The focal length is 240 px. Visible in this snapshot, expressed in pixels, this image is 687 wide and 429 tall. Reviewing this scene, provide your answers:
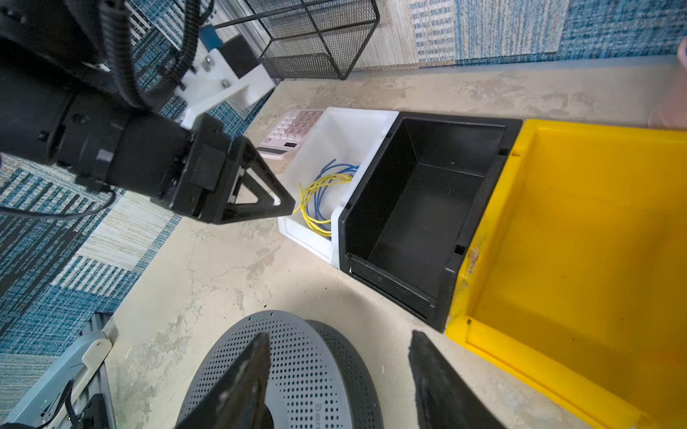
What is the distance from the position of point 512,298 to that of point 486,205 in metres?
0.092

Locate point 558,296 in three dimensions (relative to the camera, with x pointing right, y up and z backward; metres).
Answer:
(0.186, -0.067, -0.205)

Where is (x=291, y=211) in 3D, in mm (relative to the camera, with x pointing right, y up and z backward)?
(-46, 0, -233)

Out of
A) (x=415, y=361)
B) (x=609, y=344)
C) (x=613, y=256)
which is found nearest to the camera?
(x=415, y=361)

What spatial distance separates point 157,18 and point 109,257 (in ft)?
1.669

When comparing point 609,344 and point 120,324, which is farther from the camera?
point 120,324

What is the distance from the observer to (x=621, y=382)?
16.9cm

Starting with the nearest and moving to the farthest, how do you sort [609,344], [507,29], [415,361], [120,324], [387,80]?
[415,361]
[609,344]
[507,29]
[387,80]
[120,324]

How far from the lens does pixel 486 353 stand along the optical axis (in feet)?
0.602

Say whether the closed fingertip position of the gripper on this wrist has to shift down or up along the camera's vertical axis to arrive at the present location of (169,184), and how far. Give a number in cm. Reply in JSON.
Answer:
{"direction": "up", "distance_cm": 6.8}

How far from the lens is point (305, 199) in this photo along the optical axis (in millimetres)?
354

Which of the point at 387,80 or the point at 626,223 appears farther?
the point at 387,80

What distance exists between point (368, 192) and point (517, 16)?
305 mm

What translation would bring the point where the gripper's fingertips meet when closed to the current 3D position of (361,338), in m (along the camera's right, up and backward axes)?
(0.024, -0.080, -0.170)

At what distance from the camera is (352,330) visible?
0.272 metres

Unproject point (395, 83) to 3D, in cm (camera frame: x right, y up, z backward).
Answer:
(10.0, 21.6, -43.4)

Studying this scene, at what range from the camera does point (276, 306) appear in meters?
0.337

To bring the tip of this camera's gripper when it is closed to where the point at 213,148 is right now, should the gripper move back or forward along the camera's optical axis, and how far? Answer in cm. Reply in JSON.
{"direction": "forward", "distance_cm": 6.6}

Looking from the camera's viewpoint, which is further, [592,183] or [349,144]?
[349,144]

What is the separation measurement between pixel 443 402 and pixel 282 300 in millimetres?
298

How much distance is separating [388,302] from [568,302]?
15.4cm

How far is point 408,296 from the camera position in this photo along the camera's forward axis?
0.224 m

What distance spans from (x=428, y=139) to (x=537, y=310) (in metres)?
0.188

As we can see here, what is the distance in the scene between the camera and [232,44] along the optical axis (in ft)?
0.638

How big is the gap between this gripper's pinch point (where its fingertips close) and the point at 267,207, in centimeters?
14.7

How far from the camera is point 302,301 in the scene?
1.050 feet

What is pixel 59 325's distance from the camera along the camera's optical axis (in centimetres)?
53.2
